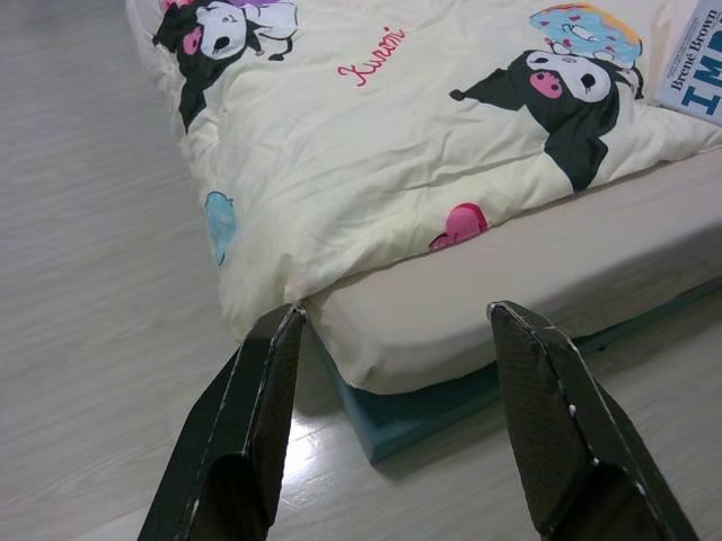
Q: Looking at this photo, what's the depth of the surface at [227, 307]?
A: 20.3 inches
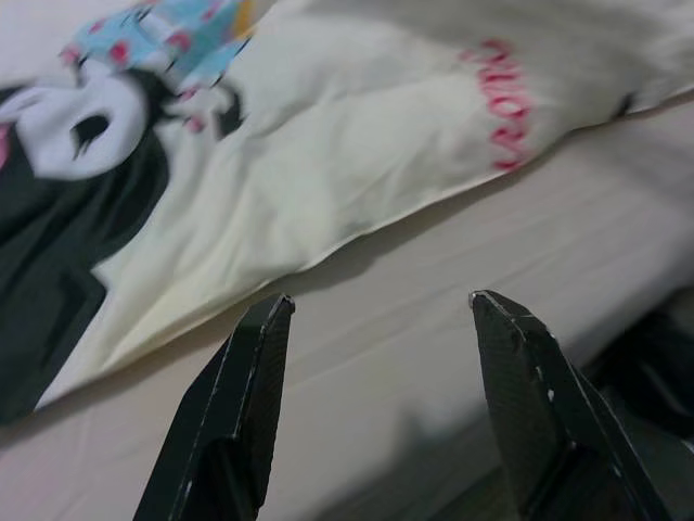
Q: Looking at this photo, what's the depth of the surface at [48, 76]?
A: 10.2 inches
